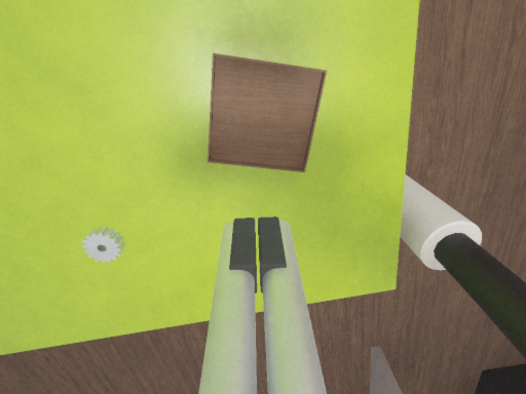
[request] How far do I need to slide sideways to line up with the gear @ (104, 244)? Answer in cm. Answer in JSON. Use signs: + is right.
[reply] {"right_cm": -20.2}
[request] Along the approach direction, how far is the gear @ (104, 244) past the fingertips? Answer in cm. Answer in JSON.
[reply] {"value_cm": 19.9}
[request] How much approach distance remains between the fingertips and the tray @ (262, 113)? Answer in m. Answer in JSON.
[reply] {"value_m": 0.224}
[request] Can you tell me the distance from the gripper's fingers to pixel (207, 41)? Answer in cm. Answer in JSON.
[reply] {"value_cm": 24.4}
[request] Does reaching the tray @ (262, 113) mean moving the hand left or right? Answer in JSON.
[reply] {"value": "right"}
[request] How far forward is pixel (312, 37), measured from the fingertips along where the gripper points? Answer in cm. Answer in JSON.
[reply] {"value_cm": 23.0}
